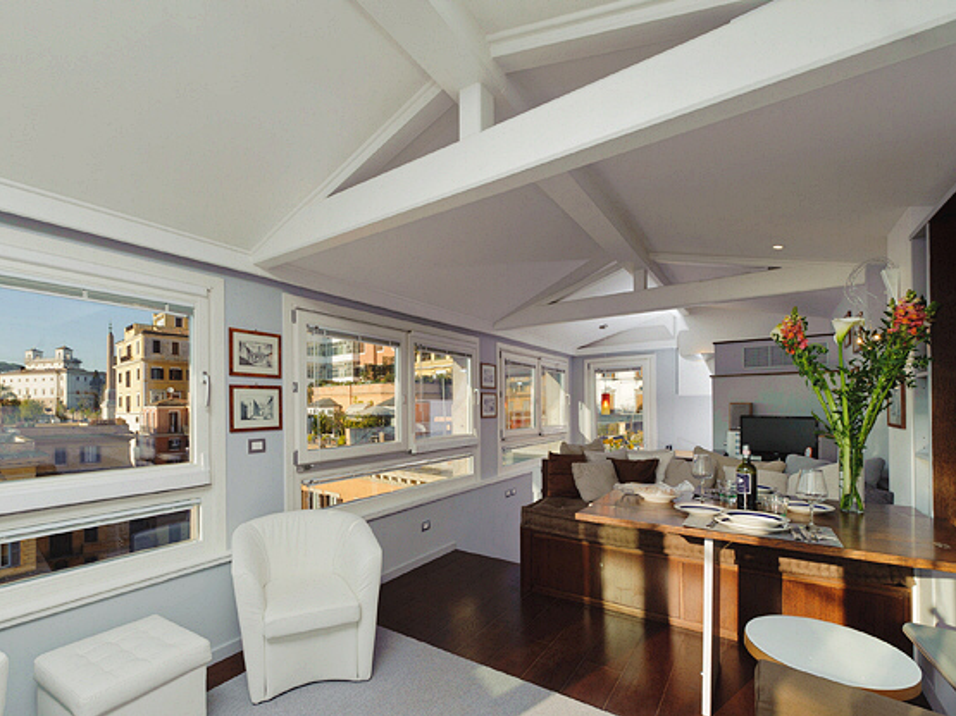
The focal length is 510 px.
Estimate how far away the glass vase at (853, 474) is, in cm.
228.7
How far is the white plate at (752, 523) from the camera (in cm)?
203.9
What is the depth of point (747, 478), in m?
2.354
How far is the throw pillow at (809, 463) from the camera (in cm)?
422.1
